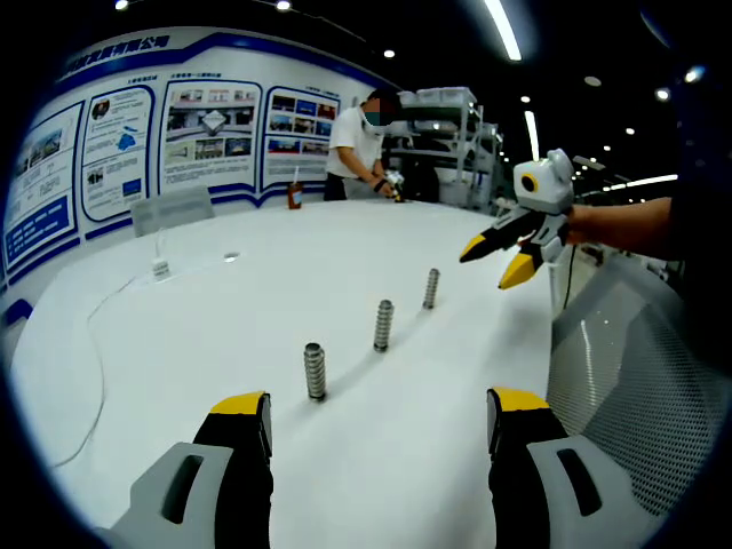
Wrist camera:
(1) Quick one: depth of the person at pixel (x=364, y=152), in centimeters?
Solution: 141 centimeters
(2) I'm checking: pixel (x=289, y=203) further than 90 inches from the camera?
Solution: No
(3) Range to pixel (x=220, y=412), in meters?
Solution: 0.08 meters
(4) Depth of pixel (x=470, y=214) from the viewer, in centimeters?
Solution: 140 centimeters
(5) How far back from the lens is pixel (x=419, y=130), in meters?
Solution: 2.78 meters
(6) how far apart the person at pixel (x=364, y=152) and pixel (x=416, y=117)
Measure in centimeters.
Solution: 180 centimeters
